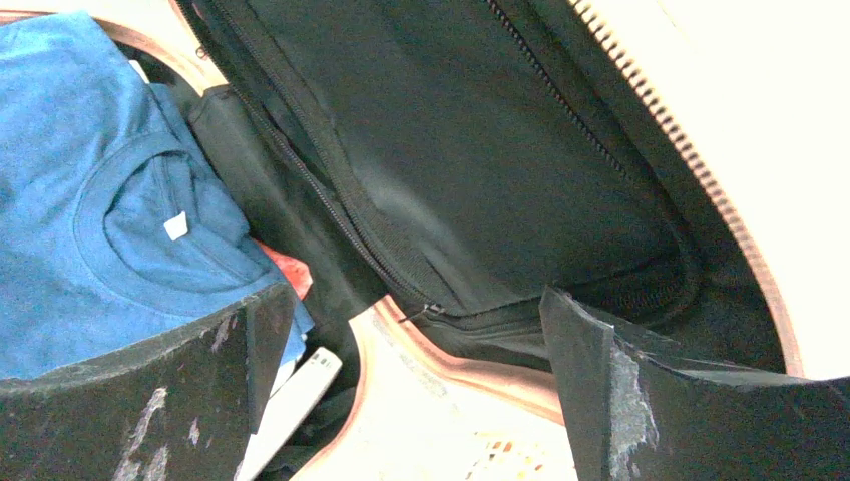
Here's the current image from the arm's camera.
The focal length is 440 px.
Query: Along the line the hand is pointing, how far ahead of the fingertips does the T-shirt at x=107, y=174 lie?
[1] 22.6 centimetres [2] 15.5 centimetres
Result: 2
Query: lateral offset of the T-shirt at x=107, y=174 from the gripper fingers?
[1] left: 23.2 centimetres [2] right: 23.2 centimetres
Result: 1
